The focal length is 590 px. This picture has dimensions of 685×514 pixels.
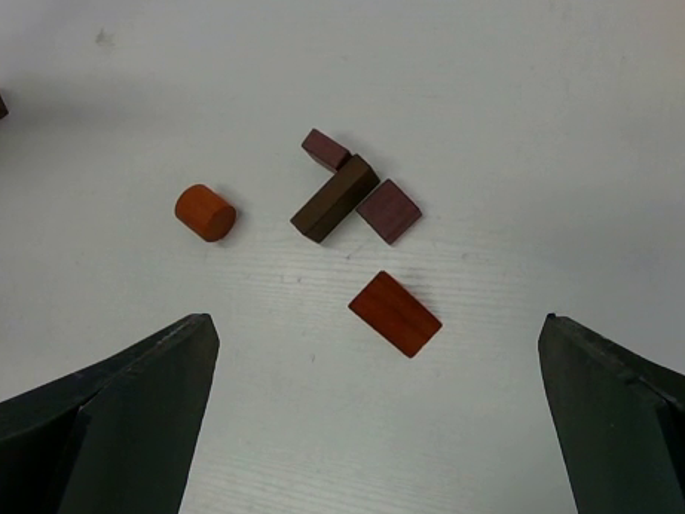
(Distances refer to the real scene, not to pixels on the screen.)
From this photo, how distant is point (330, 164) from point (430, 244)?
0.080 metres

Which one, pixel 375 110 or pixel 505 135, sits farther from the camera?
pixel 375 110

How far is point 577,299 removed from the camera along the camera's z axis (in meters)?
0.338

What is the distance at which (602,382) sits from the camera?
104mm

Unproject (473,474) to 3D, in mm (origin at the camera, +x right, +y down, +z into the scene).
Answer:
(76, 126, 338)

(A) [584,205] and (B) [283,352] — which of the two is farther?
(B) [283,352]

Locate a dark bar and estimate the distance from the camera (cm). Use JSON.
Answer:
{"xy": [335, 198], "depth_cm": 35.9}

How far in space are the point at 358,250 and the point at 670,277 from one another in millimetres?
187

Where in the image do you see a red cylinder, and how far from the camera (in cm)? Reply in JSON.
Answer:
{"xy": [205, 211], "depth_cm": 38.2}

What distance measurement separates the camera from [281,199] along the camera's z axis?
40.0 centimetres

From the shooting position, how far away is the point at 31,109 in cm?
47.1

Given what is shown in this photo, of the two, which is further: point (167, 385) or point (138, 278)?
point (138, 278)

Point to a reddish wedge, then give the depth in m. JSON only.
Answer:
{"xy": [395, 314], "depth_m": 0.343}

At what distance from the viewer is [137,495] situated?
0.105 metres

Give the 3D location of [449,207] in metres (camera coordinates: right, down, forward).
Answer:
(0.068, -0.032, 0.369)

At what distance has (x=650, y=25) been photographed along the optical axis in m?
0.354

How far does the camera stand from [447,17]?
39.1 centimetres

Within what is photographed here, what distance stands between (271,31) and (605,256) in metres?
0.279

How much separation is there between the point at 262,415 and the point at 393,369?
9.0 centimetres

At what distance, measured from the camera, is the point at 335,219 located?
37.4 centimetres
